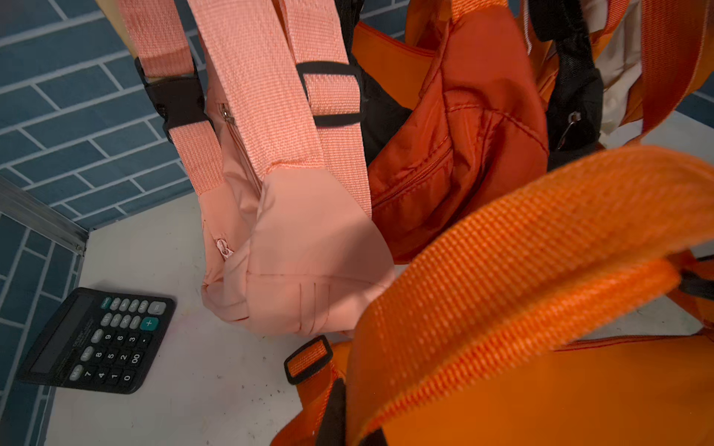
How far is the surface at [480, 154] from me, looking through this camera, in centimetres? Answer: 17.6 cm
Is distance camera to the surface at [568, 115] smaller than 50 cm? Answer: Yes
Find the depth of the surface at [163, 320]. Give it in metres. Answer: 0.353 m
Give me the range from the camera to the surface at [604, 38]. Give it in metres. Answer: 0.267 m
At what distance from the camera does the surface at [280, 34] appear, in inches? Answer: 5.1 in
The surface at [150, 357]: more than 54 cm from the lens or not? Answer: No
